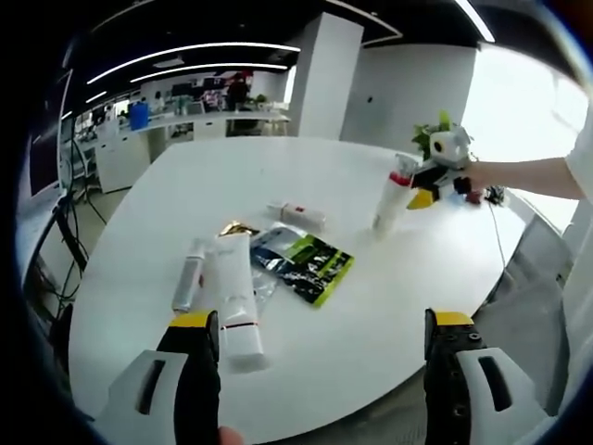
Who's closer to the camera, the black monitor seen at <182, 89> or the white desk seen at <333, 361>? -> the white desk
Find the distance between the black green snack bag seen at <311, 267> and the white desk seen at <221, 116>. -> 2.472 meters
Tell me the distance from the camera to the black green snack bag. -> 0.285 meters
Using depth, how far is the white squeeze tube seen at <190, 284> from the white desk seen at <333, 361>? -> 0.187 meters
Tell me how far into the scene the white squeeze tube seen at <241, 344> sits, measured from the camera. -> 0.157 meters
